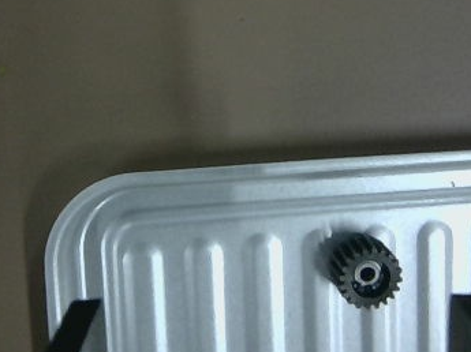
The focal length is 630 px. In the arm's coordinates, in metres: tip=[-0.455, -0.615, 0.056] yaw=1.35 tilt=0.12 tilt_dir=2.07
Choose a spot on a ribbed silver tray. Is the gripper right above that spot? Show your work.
Ribbed silver tray: at (198, 280)
Going straight down, the gripper lands at: (247, 254)
Error right in the picture ≈ -0.018 m
Error up in the picture ≈ -0.008 m
Picture right, in the arm's axes = (cos(yaw), sin(yaw)) = (cos(1.35), sin(1.35)) = (0.219, 0.976)
Picture up, in the arm's axes = (-sin(yaw), cos(yaw)) = (-0.976, 0.219)
Move = error right × picture right + error up × picture up = -0.018 × (0.219, 0.976) + (-0.008) × (-0.976, 0.219) = (0.004, -0.019) m
New position = tip + move = (-0.455, -0.615) + (0.004, -0.019) = (-0.451, -0.634) m
Distance to move = √(0.004² + (-0.019)²) = 0.019 m
Lined up (within 0.02 m)? 0.019 < 0.02, so yes
